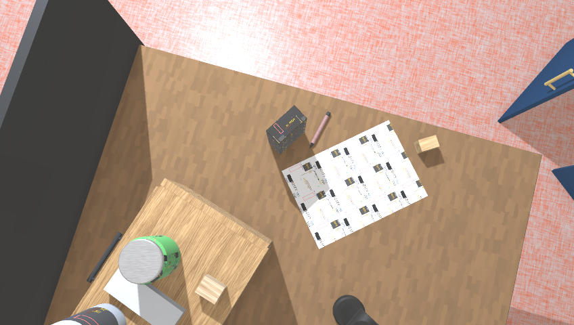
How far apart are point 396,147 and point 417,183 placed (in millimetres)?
101

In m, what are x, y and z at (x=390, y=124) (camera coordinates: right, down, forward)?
(0.258, -0.096, 1.127)

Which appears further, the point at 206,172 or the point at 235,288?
the point at 206,172

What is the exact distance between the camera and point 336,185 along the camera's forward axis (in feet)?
3.63

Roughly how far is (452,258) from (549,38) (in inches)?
50.57

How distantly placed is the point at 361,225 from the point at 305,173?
0.607 ft

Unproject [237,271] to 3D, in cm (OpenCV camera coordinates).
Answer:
(-10.0, 21.8, 90.2)

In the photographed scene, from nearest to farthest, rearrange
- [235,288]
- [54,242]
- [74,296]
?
[235,288], [54,242], [74,296]

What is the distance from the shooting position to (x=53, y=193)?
3.106 ft

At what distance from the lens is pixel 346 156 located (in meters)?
1.12

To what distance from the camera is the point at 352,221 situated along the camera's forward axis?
1.10m

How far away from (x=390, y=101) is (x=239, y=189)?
3.141 ft

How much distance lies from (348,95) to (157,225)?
1131 mm

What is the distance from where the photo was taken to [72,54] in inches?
34.44

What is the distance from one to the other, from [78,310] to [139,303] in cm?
13.3

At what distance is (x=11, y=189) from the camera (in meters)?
0.81

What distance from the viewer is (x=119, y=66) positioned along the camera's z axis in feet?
3.55

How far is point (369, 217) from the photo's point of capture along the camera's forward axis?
1.10 m

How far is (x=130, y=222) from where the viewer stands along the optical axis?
1.10 meters

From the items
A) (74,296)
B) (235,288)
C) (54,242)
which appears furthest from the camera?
(74,296)

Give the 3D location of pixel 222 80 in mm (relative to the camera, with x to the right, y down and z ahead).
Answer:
(-164, -209, 1144)

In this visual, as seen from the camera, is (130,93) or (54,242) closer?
(54,242)
